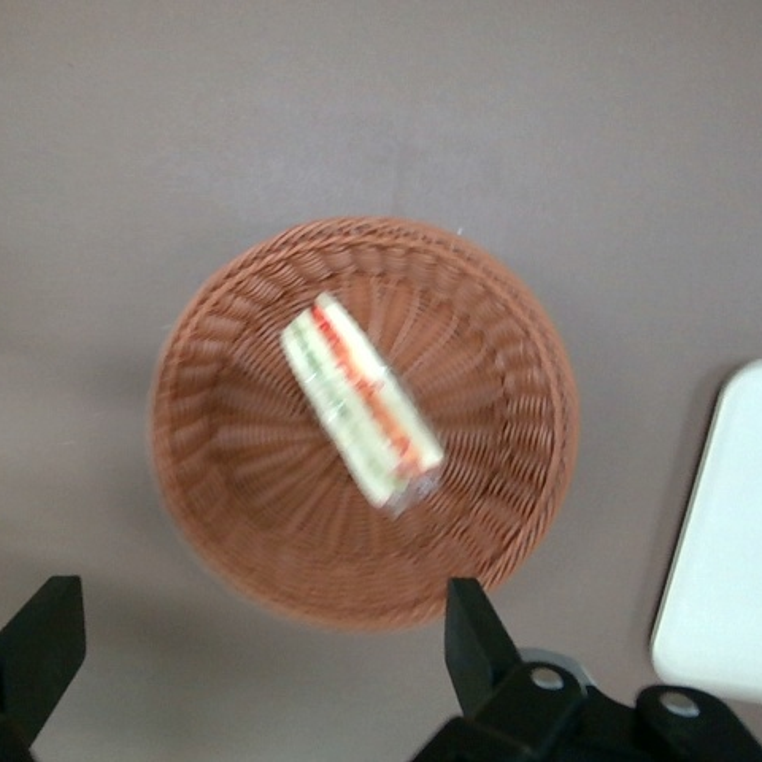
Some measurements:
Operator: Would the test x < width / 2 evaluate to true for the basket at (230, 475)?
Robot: Yes
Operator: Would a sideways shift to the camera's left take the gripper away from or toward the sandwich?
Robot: Away from
